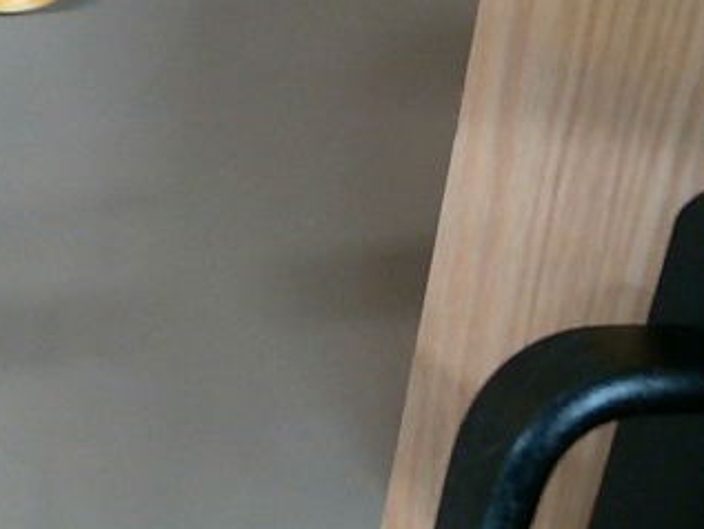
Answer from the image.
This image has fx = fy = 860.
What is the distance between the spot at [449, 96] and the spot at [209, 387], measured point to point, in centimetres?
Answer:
16.9
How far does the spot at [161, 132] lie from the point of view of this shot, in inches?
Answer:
13.7
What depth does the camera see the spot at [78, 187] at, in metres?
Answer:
0.345
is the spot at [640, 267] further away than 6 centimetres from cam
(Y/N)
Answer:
Y.
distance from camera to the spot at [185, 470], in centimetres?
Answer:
40.8
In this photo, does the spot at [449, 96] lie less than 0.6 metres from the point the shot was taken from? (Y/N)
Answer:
Y.
